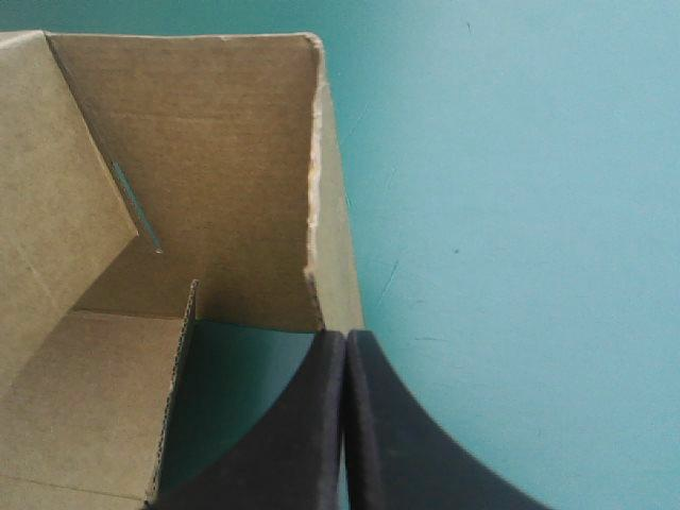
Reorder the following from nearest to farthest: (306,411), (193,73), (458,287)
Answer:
(306,411), (193,73), (458,287)

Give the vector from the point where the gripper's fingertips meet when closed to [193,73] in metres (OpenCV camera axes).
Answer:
(-0.052, -0.086, 0.061)

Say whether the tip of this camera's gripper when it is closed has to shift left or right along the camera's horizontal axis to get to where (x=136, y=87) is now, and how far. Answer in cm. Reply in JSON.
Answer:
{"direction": "left", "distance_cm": 7.5}

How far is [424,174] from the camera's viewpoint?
1.093ft

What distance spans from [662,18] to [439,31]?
0.479 feet

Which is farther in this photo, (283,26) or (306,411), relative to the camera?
(283,26)

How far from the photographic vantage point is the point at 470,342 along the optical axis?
29.0 cm

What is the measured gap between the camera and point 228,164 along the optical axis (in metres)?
0.211

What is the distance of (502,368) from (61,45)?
0.822ft

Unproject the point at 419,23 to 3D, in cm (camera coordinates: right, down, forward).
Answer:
(5.7, -14.8, 37.8)

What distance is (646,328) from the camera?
28.0 cm

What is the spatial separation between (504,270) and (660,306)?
0.266ft

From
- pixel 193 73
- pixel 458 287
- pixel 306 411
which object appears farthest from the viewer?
pixel 458 287

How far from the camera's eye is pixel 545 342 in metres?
0.284

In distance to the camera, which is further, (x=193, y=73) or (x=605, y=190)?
(x=605, y=190)

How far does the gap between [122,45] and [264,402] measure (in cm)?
19.6

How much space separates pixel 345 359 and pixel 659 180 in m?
0.283

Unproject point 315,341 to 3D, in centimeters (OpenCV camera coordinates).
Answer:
(-0.5, 2.4, 11.1)

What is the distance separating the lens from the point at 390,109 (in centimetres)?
35.5

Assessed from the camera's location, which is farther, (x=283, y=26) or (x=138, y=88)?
(x=283, y=26)

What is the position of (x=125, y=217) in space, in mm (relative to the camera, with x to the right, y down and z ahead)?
(-98, -6, 244)

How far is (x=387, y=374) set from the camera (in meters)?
0.098

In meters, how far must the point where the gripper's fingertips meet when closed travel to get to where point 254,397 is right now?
0.188

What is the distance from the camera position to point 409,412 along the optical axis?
0.276 ft

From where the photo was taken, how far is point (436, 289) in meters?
0.304

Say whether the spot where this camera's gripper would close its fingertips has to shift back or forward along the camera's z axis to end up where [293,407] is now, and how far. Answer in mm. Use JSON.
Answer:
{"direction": "back", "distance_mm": 37}

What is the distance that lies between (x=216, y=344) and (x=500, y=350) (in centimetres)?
16.1
